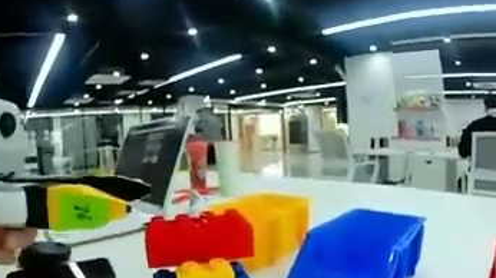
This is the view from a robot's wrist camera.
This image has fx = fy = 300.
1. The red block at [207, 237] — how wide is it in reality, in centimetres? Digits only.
2.7
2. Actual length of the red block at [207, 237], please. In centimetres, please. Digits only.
6.2
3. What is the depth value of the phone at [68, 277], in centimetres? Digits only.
37.0
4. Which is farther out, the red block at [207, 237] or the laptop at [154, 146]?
laptop
